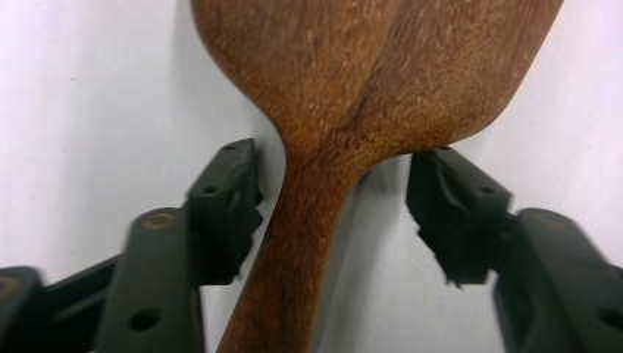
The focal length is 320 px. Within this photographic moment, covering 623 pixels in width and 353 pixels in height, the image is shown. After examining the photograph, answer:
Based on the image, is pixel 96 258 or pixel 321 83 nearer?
pixel 321 83

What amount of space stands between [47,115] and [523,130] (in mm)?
158

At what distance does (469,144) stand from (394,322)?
0.233 feet

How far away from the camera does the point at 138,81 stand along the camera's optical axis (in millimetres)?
99

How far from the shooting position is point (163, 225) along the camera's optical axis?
0.064 meters

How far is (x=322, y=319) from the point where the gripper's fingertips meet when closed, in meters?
0.048

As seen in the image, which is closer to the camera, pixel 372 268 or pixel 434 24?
pixel 434 24

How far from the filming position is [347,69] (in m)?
0.071

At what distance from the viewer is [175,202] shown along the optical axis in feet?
0.347

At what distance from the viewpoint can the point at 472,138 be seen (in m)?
0.110

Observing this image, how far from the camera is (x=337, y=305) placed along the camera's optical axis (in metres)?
0.118

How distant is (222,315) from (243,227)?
4.7cm

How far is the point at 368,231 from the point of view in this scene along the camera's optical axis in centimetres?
11.4

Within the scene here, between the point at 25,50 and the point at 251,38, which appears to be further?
the point at 25,50

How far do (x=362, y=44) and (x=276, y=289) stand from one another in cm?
6.1

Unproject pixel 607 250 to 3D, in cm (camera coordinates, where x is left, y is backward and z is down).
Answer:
(-11.5, -12.2, 2.9)

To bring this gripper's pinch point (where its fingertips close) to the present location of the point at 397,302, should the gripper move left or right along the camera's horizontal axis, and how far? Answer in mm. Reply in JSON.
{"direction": "right", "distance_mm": 22}

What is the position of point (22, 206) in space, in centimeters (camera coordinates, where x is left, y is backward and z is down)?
(9.3, -10.2, 1.0)

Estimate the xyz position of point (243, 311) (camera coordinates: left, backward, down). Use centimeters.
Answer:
(1.7, -8.0, 3.4)

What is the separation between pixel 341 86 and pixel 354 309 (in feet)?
0.277

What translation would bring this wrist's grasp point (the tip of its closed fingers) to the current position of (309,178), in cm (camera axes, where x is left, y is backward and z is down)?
(1.1, 3.5, -0.6)

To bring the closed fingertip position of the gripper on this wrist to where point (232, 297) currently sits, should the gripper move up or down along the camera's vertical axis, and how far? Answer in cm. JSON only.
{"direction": "down", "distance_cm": 3.4}

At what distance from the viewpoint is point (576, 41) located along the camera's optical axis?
4.25 inches

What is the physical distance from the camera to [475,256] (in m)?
0.071

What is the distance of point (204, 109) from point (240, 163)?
0.032 metres
